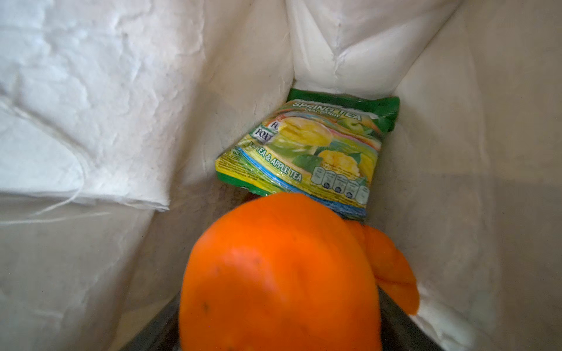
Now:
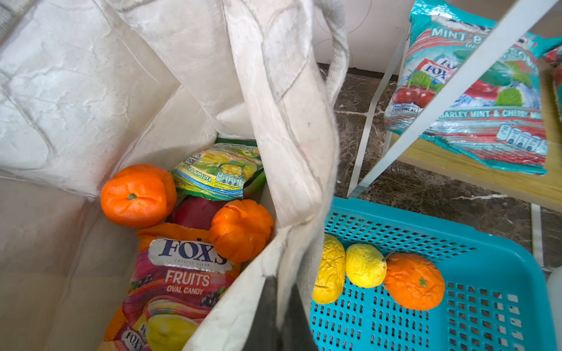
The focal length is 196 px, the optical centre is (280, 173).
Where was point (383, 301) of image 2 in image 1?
out of view
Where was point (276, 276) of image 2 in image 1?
moved
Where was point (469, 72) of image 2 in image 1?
out of view
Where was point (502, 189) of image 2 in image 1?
out of view
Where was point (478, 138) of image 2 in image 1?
out of view
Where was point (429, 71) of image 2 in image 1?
out of view
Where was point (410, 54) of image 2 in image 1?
out of view
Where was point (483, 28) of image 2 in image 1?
out of view
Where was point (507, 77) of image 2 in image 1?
out of view
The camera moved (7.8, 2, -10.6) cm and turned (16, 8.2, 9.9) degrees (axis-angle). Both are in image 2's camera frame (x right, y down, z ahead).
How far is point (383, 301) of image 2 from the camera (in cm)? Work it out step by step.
Same point in image 1: out of view, so can't triangulate
Depth by eye ≈ 28.6 cm
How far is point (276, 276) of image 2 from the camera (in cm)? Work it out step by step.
Same point in image 1: it moved, so can't triangulate
Depth by eye ≈ 8.1 cm
